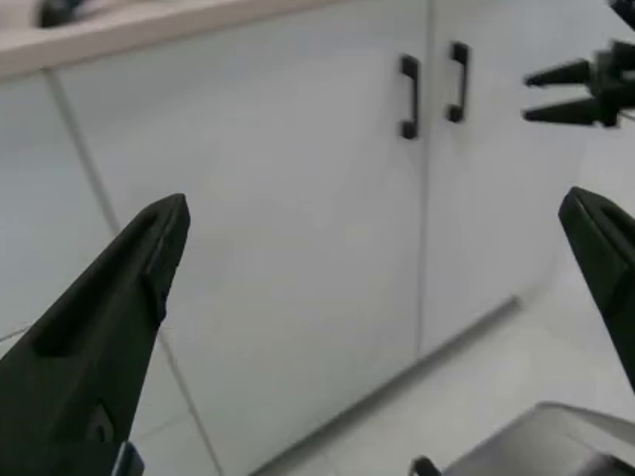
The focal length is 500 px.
Q1. What's the depth to the spot at x=221, y=79?
Options: 23.9 cm | 171.0 cm | 46.0 cm | 88.7 cm
A1. 46.0 cm

Q2. Tell me how far into the scene the spot at x=71, y=310 sits, measured from the camera.
Options: 14.6 cm | 9.3 cm
A2. 9.3 cm

Q3. How far is the spot at x=283, y=147 located from the spot at x=473, y=381?
Options: 31.4 cm | 14.7 cm | 67.3 cm
A3. 67.3 cm

Q4. how far between the spot at x=71, y=310 and the spot at x=265, y=136
Options: 92.1 cm | 43.8 cm
A4. 43.8 cm

Q5. Is it the spot at x=473, y=381 or the spot at x=12, y=191 that's farther from the camera?
Options: the spot at x=12, y=191 | the spot at x=473, y=381
A5. the spot at x=473, y=381

Q6. Say which is nearer to the lens: the spot at x=144, y=307 or the spot at x=283, y=147.
Options: the spot at x=144, y=307 | the spot at x=283, y=147
A6. the spot at x=144, y=307

Q7. If I'm looking through this camera, how far away is the spot at x=265, y=136?
Options: 51.5 cm | 29.9 cm | 17.4 cm
A7. 51.5 cm

